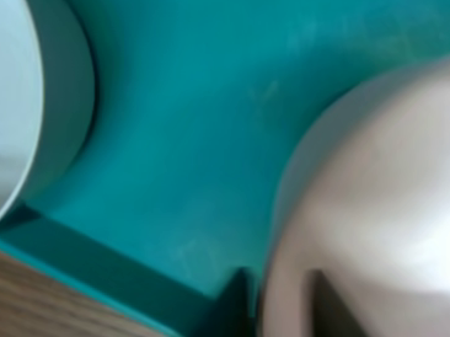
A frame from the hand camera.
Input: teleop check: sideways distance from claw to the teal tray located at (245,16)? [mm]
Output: Close to 13 millimetres left.
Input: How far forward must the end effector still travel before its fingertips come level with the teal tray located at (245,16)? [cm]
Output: 8.6 centimetres ahead.
